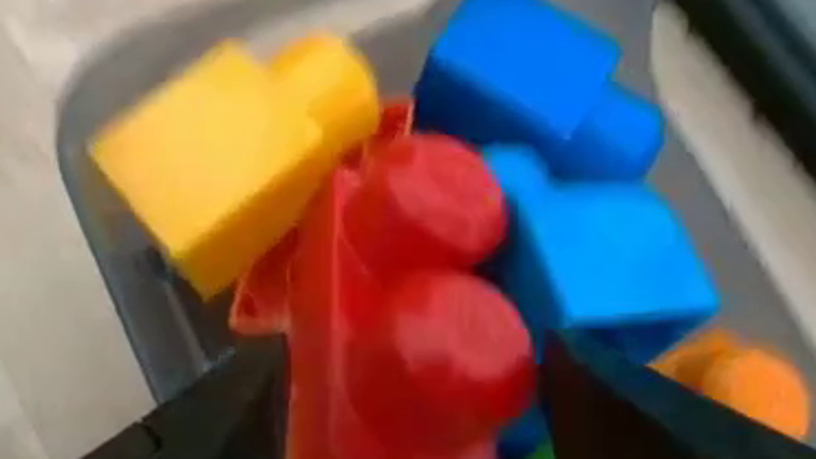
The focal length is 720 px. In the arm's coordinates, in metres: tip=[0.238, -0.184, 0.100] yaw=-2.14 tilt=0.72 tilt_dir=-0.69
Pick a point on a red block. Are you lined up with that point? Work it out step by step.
Red block: at (406, 332)
Going straight down, the gripper lands at: (413, 357)
Gap right in the picture ≈ -0.001 m
Gap up in the picture ≈ 0.004 m
Picture right, in the arm's axes = (cos(yaw), sin(yaw)) = (cos(-2.14), sin(-2.14)) = (-0.539, -0.842)
Picture up, in the arm's axes = (-sin(yaw), cos(yaw)) = (0.842, -0.539)
Move = gap right × picture right + gap up × picture up = -0.001 × (-0.539, -0.842) + 0.004 × (0.842, -0.539) = (0.004, -0.001) m
New position = tip + move = (0.238, -0.184) + (0.004, -0.001) = (0.242, -0.185) m
Length of the move = √(0.004² + (-0.001)²) = 0.004 m
Lined up (within 0.02 m)? 0.004 < 0.02, so yes
